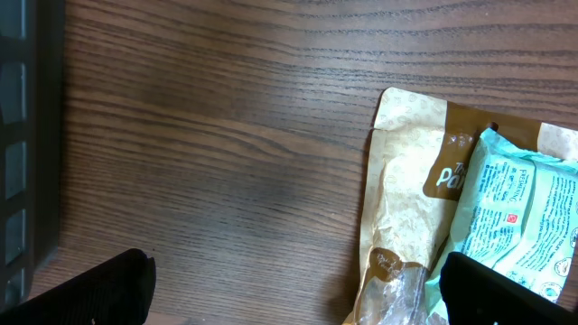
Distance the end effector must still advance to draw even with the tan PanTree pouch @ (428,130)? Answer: 10.7 cm
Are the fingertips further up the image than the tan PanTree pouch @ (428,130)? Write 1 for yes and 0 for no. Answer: 0
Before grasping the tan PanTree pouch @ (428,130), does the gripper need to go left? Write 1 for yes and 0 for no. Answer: 0
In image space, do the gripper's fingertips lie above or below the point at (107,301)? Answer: above
